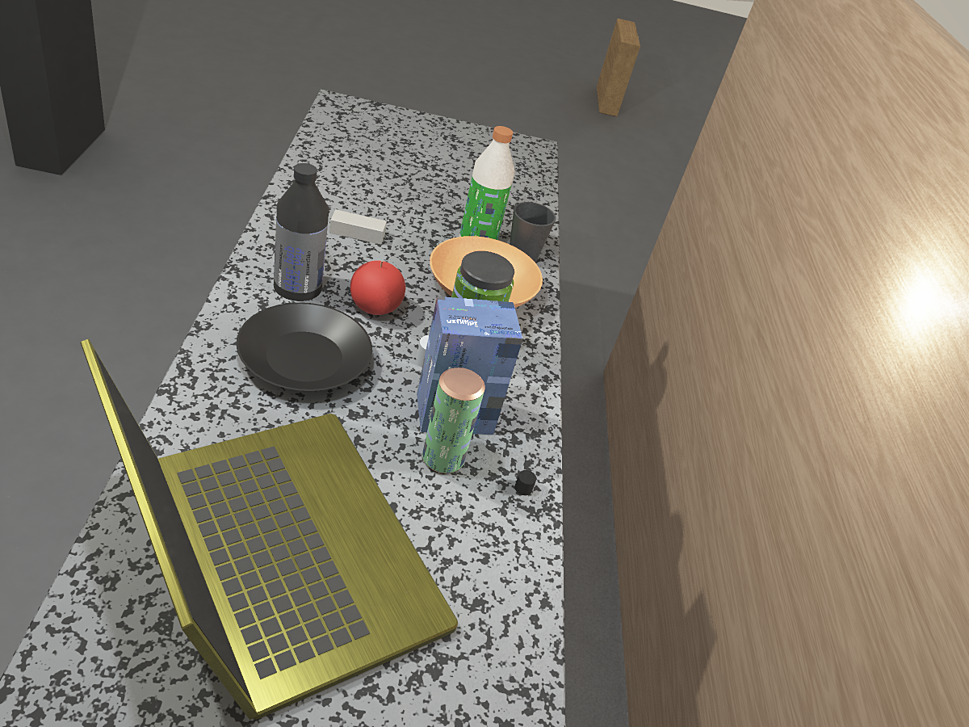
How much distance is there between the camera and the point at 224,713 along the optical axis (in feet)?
2.402

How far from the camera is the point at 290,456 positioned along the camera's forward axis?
949 millimetres

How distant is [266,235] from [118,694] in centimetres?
74.7

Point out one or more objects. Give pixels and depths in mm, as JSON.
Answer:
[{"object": "plate", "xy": [304, 346], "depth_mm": 1105}, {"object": "bottle", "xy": [489, 188], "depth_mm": 1286}]

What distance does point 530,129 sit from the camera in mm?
3210

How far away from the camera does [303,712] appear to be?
2.452ft

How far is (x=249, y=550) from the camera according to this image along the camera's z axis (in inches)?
33.33

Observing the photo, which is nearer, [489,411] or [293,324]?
[489,411]

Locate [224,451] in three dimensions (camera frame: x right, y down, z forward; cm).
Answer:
(-29.8, 10.2, 93.5)

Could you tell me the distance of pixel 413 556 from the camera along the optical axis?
2.895 ft

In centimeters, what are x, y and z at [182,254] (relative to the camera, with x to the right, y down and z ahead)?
(-81.1, -29.4, 219.0)

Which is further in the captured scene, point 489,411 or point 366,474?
point 489,411

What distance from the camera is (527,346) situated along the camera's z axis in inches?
47.67

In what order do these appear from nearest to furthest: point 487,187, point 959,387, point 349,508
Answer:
point 959,387, point 349,508, point 487,187

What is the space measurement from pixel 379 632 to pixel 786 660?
19.60 inches

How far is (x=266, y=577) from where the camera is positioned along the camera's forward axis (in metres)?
0.826

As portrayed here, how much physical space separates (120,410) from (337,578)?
0.272 meters

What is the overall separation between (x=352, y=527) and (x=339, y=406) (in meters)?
0.197
